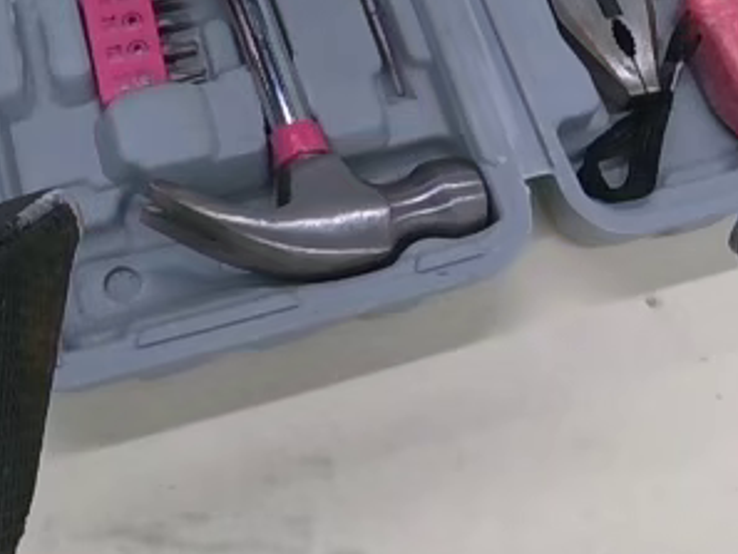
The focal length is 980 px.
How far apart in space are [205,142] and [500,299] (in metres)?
0.077

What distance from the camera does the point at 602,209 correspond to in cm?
22.0

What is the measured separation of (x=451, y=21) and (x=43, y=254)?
0.158 metres

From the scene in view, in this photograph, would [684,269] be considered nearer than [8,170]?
No

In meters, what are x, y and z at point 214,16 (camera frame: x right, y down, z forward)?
(-0.038, -0.064, 0.234)

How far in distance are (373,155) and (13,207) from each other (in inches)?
5.57

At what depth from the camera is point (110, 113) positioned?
0.706 feet

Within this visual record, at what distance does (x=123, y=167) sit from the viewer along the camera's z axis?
21.4 centimetres

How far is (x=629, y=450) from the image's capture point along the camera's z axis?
222 millimetres

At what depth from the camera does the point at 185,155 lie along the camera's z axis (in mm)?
214

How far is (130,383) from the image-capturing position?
214 mm

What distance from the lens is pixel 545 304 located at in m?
0.229

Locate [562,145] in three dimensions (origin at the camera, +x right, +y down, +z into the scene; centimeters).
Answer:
(4.6, -3.1, 23.2)

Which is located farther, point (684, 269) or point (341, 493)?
point (684, 269)

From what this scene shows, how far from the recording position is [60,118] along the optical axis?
220 millimetres

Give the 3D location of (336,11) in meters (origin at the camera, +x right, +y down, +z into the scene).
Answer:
(-0.008, -0.064, 0.230)

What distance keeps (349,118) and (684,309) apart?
90 mm

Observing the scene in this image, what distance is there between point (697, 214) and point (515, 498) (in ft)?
0.246

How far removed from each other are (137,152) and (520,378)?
99mm

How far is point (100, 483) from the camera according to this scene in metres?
0.209

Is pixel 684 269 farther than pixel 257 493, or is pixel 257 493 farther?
pixel 684 269
